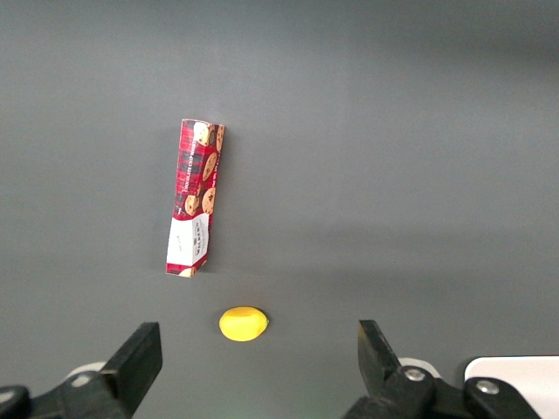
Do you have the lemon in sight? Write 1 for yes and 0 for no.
1

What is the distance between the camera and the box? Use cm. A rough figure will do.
49

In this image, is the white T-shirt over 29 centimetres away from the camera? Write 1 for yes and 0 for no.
not in view

